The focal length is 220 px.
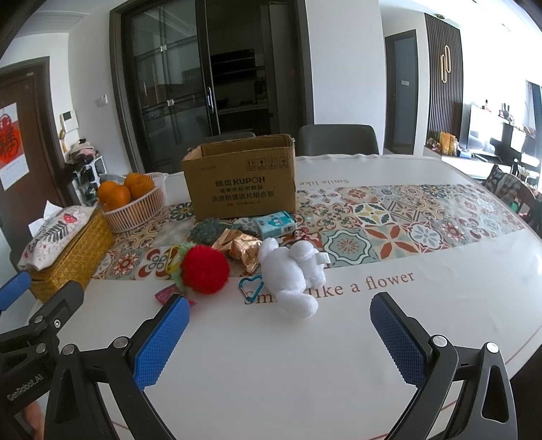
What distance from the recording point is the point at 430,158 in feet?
2.629

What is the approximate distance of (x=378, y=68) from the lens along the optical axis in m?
1.240

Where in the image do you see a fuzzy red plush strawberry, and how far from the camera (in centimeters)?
[204, 269], 29.1 centimeters

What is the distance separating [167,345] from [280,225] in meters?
0.344

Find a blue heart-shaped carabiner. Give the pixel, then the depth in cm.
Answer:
(250,283), 33.5 cm

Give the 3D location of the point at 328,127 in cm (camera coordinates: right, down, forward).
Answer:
(24.8, -40.7, 88.0)

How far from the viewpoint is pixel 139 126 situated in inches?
60.68

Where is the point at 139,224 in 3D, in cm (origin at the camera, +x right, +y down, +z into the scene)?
(-35.8, 0.7, 52.4)

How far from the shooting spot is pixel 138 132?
1.563m

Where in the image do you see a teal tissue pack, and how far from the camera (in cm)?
[276, 222], 42.0 cm

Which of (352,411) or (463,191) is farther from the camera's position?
(463,191)

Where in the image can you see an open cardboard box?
[240, 180]

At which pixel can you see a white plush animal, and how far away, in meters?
(294,277), 0.281 meters

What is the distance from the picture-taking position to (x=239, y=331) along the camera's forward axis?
26.4 cm

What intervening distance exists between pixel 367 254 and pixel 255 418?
31.1cm

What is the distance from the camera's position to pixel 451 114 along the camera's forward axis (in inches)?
77.63

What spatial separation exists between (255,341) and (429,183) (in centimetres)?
68.8

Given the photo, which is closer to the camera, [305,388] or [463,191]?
[305,388]

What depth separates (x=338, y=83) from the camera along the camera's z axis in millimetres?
1338

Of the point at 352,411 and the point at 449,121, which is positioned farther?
the point at 449,121

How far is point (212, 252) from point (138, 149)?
6.035 ft

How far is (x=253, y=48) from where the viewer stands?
8.578ft

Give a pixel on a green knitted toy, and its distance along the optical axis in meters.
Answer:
(204, 230), 0.421 meters
